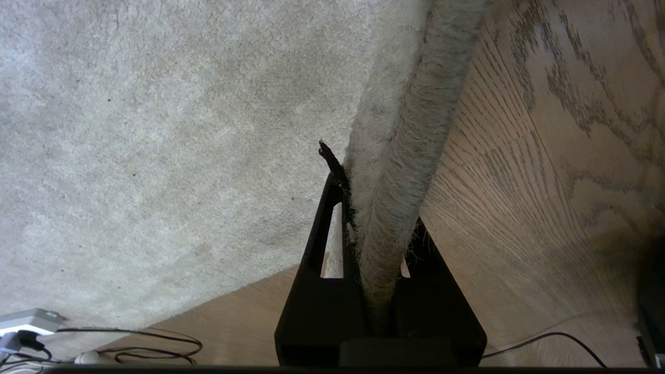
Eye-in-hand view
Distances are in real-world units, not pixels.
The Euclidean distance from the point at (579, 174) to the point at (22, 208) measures 65 cm.
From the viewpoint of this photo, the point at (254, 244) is 46 cm away.
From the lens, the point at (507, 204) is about 40 cm away.
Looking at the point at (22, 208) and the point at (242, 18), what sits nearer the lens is the point at (242, 18).
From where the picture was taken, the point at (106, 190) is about 38 cm away.
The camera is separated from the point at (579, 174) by 37 cm.
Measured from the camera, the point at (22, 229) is 45 cm away.
